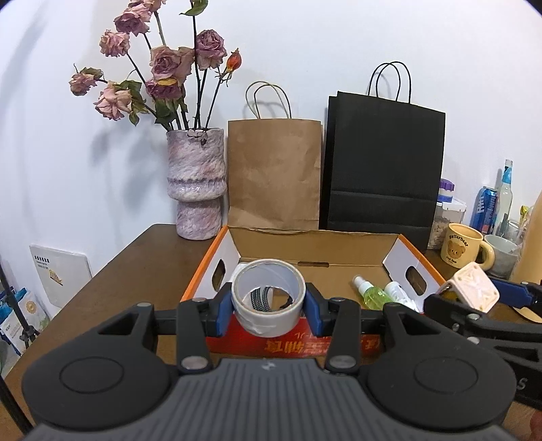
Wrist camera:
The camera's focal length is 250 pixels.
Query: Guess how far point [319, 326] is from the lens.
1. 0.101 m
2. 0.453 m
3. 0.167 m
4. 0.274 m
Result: 1.
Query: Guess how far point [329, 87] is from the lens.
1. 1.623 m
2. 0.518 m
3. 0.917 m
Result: 2.
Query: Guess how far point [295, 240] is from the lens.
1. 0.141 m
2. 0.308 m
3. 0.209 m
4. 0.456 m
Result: 4.
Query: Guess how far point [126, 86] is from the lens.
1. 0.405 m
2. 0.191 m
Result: 1.
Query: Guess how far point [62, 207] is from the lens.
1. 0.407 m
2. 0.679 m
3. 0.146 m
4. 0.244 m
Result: 2.
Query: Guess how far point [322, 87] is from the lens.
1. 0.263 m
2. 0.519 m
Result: 2.
